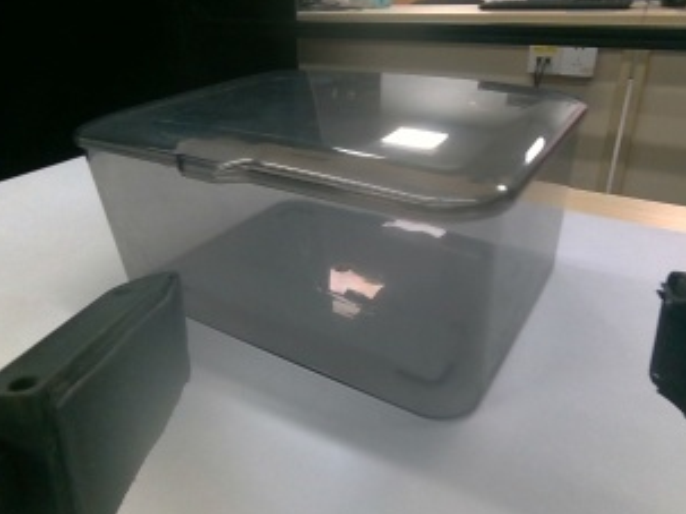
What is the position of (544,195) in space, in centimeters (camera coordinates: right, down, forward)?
(9.0, -2.7, 21.4)

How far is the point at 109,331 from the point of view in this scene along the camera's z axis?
0.07 meters

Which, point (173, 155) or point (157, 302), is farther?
point (173, 155)

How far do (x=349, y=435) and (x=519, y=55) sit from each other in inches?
53.60

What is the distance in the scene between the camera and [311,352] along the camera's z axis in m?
0.23

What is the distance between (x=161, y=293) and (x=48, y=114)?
1.28 m

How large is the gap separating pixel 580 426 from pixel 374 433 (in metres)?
0.09

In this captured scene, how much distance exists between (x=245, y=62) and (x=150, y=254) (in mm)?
1272

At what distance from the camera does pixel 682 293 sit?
0.268ft

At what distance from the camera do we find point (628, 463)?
7.02 inches

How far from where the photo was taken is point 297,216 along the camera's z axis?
19.1cm

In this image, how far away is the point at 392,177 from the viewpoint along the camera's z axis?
0.17m

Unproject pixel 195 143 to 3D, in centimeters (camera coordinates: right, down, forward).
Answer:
(-6.3, -4.9, 21.7)

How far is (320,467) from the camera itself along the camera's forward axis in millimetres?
190

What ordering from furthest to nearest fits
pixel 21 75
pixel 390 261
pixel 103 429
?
pixel 21 75 → pixel 390 261 → pixel 103 429

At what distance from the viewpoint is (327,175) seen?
0.18 m

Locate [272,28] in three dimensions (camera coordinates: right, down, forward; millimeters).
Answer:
(-183, -604, 1306)

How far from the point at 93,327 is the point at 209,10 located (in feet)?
5.04

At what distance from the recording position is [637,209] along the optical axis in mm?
415

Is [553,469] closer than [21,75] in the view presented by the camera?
Yes

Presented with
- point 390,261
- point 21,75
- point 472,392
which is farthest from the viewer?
point 21,75

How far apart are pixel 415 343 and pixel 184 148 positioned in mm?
129

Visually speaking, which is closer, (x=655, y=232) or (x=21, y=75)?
(x=655, y=232)
